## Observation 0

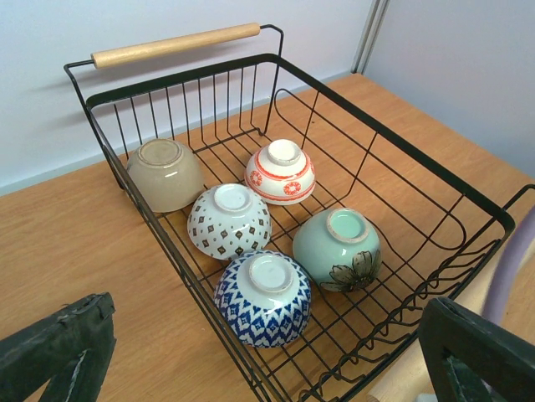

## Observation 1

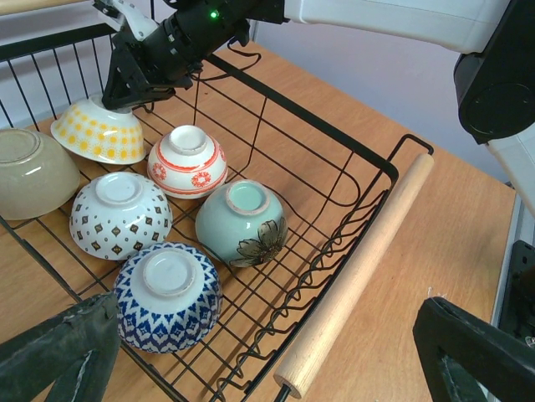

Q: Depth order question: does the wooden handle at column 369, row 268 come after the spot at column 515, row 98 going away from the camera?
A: No
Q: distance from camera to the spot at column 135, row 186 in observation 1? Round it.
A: 0.38 m
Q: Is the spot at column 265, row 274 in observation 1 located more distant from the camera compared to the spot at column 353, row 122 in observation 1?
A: No
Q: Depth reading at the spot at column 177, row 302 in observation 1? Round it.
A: 0.31 m
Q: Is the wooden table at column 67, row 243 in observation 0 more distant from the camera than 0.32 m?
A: Yes
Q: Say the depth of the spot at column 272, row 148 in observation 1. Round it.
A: 0.58 m
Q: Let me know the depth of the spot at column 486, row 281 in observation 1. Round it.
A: 0.49 m
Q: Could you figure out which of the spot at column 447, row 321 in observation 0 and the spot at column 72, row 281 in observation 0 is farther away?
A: The spot at column 72, row 281 in observation 0
